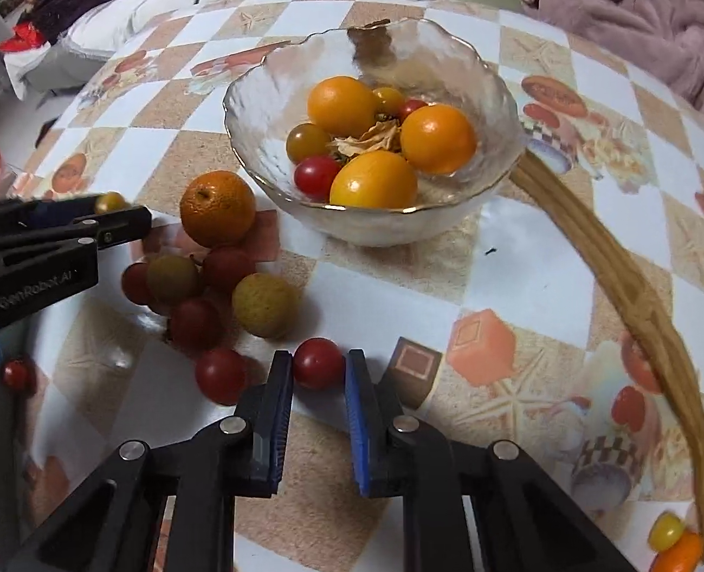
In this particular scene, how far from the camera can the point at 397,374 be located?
0.421 feet

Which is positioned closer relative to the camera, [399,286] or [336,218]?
[336,218]

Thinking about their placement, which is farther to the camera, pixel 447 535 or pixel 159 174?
pixel 159 174

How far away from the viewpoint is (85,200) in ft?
0.481

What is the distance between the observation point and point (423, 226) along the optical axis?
0.110m

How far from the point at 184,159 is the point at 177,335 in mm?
121

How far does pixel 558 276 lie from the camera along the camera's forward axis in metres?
0.135

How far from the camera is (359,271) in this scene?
5.68 inches

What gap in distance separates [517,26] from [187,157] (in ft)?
0.954

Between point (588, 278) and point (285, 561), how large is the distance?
0.612 ft

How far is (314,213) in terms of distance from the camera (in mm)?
107

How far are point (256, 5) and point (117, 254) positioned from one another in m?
0.291

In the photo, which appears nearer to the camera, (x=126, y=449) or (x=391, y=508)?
(x=126, y=449)

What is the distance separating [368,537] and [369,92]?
7.77 inches

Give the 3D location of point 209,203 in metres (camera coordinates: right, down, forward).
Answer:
(-0.060, -0.035, 0.130)

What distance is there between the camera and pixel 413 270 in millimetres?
142

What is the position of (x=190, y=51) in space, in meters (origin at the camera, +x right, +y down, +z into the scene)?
(-0.151, -0.231, 0.236)

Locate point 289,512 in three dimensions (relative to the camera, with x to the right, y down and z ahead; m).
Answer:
(-0.023, 0.092, 0.111)

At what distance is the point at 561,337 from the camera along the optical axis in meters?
0.126

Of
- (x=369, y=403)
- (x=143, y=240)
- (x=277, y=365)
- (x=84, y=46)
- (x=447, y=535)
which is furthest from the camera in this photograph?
(x=84, y=46)

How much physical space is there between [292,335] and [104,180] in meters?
0.190

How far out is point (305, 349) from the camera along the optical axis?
0.393ft

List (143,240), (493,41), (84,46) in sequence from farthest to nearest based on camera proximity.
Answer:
(84,46) → (493,41) → (143,240)
